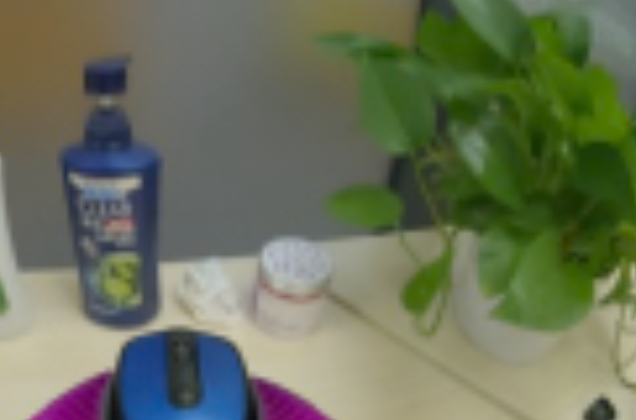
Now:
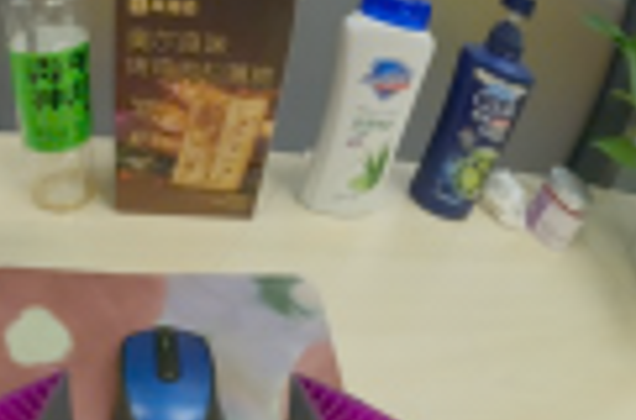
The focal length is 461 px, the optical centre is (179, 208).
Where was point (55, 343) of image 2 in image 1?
out of view
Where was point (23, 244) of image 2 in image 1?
out of view
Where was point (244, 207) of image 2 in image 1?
out of view
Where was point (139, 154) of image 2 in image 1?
out of view
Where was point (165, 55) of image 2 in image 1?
out of view
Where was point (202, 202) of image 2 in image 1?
out of view
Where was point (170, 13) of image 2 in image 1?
out of view
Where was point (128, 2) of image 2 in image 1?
out of view
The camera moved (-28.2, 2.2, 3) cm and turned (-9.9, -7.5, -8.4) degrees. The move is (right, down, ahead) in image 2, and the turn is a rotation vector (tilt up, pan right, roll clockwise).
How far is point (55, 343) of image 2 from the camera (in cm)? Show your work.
Same point in image 1: out of view, so can't triangulate
Depth ≈ 28.6 cm
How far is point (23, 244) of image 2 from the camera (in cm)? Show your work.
Same point in image 1: out of view, so can't triangulate
Depth ≈ 35.6 cm
